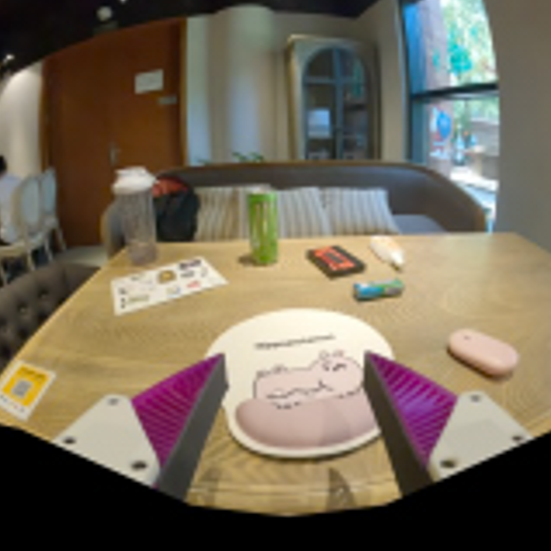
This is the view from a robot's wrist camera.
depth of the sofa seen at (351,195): 145.9 centimetres
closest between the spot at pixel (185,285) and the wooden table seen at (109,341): the wooden table seen at (109,341)
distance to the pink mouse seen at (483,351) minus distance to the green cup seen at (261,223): -29.1 centimetres
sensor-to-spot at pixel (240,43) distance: 246.7 centimetres
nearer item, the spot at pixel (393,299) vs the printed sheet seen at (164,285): the spot at pixel (393,299)
